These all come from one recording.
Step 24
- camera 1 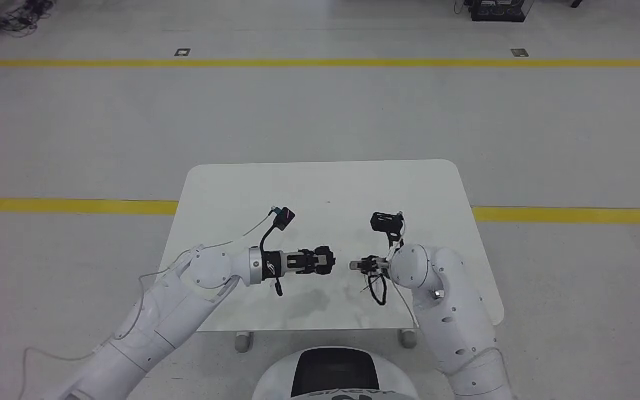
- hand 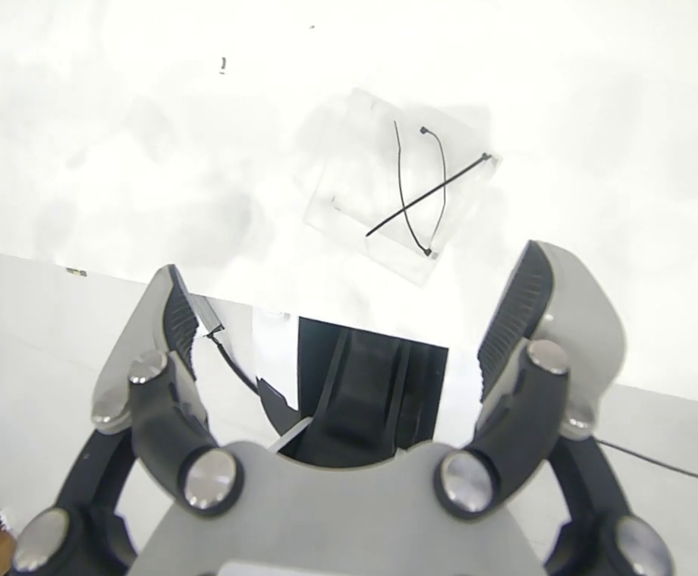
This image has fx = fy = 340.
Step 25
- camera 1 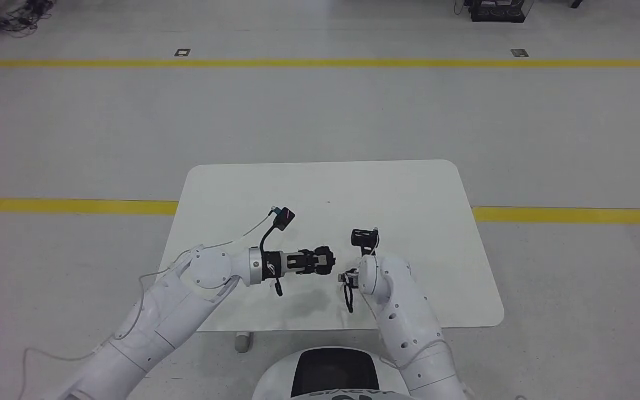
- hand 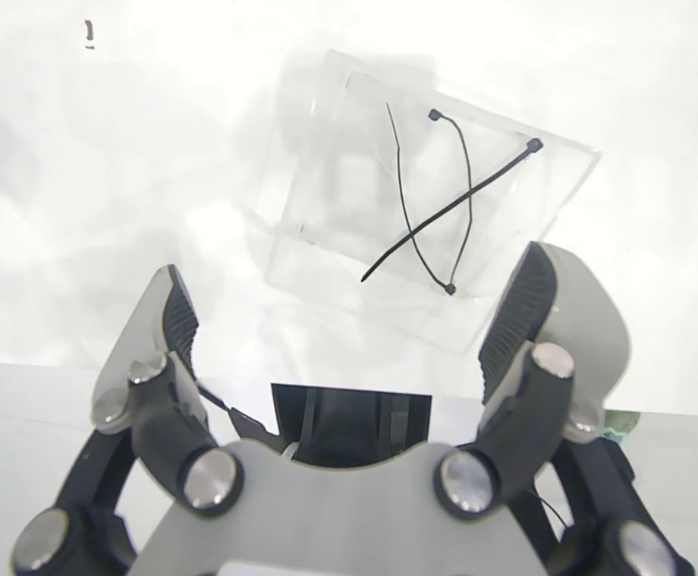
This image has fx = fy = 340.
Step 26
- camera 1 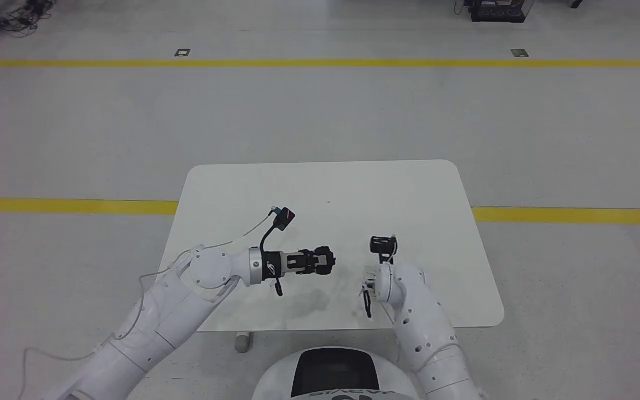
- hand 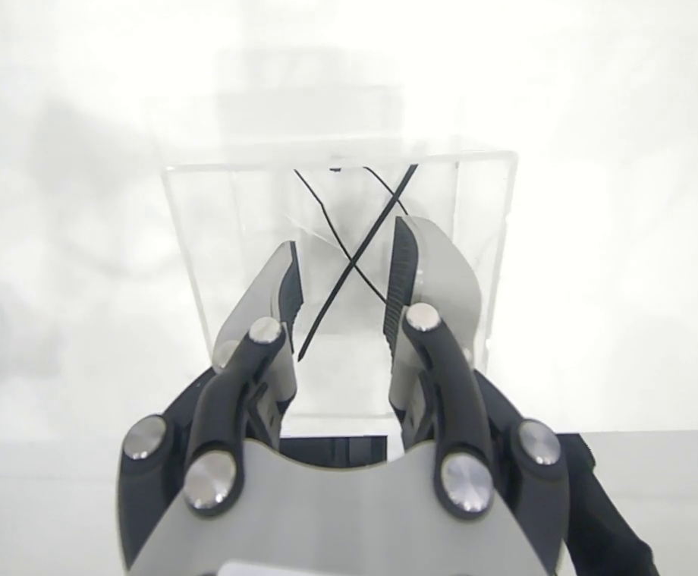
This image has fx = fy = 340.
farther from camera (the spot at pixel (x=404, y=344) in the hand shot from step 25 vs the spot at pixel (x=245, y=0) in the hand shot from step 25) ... the spot at pixel (x=404, y=344) in the hand shot from step 25
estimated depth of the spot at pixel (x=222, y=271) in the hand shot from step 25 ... 203 millimeters
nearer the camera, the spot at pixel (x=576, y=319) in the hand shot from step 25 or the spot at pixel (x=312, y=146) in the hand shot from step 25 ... the spot at pixel (x=576, y=319) in the hand shot from step 25
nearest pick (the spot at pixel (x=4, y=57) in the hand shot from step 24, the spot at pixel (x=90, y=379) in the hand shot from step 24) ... the spot at pixel (x=4, y=57) in the hand shot from step 24
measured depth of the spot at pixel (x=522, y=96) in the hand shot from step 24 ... 190 millimeters
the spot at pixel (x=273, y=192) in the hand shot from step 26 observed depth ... 135 millimeters
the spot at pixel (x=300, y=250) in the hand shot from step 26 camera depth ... 149 millimeters
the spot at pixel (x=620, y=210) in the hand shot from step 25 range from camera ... 154 millimeters
